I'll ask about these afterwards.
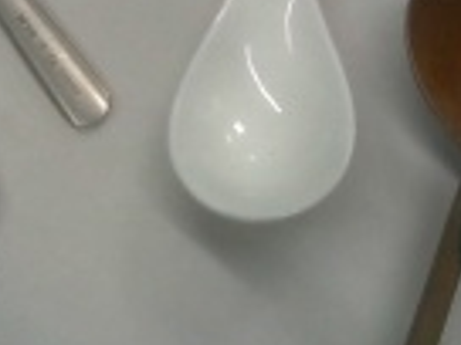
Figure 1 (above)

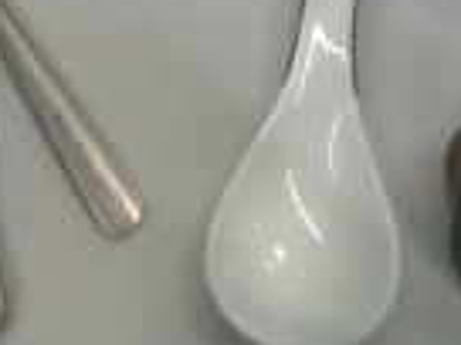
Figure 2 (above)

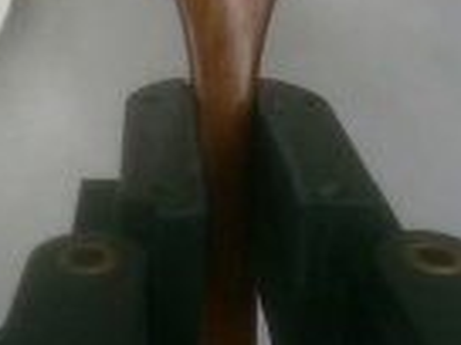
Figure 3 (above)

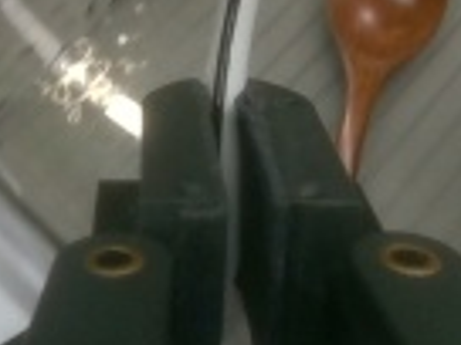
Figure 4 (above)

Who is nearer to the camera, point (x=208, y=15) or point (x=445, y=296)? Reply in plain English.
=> Point (x=445, y=296) is closest.
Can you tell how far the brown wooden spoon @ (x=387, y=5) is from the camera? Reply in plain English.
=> Close to 25.3 cm.
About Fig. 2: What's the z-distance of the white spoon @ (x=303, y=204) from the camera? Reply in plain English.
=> I'd say 17.7 cm.
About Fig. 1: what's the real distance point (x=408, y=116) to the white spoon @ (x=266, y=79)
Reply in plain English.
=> About 3.7 cm.
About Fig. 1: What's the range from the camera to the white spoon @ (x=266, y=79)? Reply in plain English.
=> Its depth is about 17.7 cm.
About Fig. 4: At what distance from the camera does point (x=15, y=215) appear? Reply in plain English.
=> Its depth is about 24.7 cm.
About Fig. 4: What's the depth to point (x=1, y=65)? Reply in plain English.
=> The camera is 25.1 cm from point (x=1, y=65).
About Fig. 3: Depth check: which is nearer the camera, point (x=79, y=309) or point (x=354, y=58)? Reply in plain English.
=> The closer one is point (x=79, y=309).
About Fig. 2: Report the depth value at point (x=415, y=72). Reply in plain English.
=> Somewhere near 20.2 cm.
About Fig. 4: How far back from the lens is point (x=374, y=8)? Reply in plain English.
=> It's about 25.4 cm away.
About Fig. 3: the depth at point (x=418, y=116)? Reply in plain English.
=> 16.8 cm from the camera.
